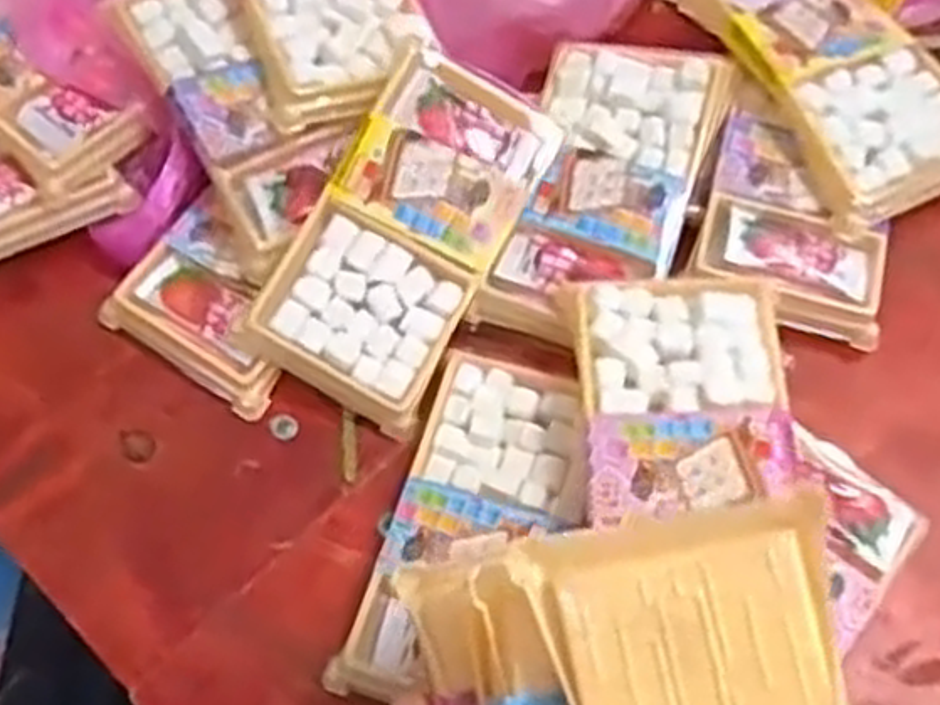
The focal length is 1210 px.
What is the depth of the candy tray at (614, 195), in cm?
47.3
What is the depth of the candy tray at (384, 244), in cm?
45.6
